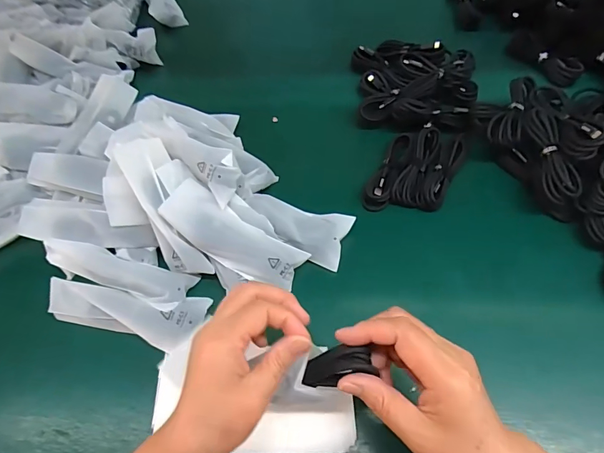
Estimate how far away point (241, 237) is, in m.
0.397
